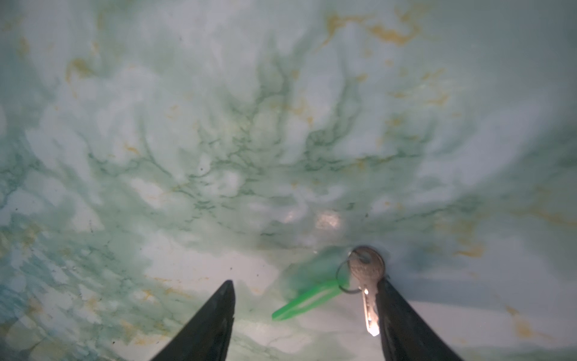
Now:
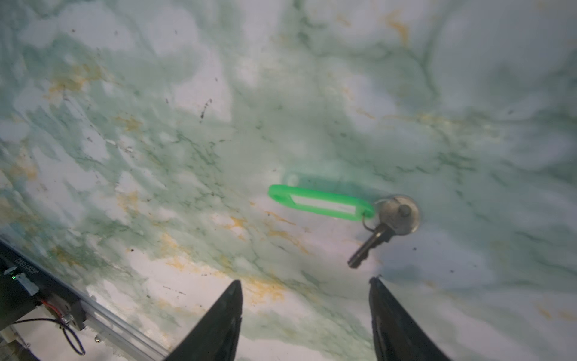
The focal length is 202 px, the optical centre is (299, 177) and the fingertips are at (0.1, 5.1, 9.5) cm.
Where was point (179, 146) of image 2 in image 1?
[93, 255]
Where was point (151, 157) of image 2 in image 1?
[86, 268]
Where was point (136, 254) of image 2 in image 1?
[117, 344]
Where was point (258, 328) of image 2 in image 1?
out of view
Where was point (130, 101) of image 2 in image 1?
[58, 237]
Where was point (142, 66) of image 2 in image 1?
[53, 215]
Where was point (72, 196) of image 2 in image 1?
[65, 315]
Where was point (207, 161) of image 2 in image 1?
[110, 258]
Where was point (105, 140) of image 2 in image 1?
[61, 267]
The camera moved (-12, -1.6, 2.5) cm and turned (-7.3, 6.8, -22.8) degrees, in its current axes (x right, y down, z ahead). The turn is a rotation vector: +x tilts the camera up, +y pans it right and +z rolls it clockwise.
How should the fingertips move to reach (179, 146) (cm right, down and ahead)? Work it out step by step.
Same point in image 1: (93, 255)
Lens distortion: small
Corrected for the turn = (93, 255) rotated by (7.3, -6.8, 22.8) degrees = (30, 136)
Parallax in x = 30 - 179 = -149 px
Pixels from centre = 30 - 299 = -269 px
Depth = (focal length * move right - pixels from centre * move ahead) / parallax = (202 * (-12) - (-269) * 2.5) / (-149) = (-2424 - (-672.5)) / (-149) = -1751.5 / (-149) = 11.8 cm
Right of the camera: about -7.1 cm
Down from the camera: about -1.6 cm
From the fingertips = (right, down, depth) - fingertips = (-7.1, -1.6, 11.8) - (0.1, 5.1, 9.5) = (-7.2, -6.7, 2.3) cm
Between the fingers? no
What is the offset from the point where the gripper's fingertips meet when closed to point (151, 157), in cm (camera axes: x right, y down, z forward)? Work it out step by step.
Same point in image 1: (86, 268)
Lens distortion: small
Corrected for the turn = (86, 268) rotated by (7.3, -6.8, 22.8) degrees = (17, 146)
Parallax in x = 17 - 151 = -134 px
Pixels from centre = 17 - 299 = -282 px
Depth = (focal length * move right - pixels from centre * move ahead) / parallax = (202 * (-12) - (-282) * 2.5) / (-134) = (-2424 - (-705)) / (-134) = -1719 / (-134) = 12.8 cm
Right of the camera = (x - centre x) * depth / focal length = (151 - 299) * 12.8 / 202 = -9.4 cm
Down from the camera = (y - centre y) * depth / focal length = (157 - 177) * 12.8 / 202 = -1.3 cm
From the fingertips = (right, down, depth) - fingertips = (-9.4, -1.3, 12.8) - (0.1, 5.1, 9.5) = (-9.5, -6.4, 3.3) cm
Between the fingers? no
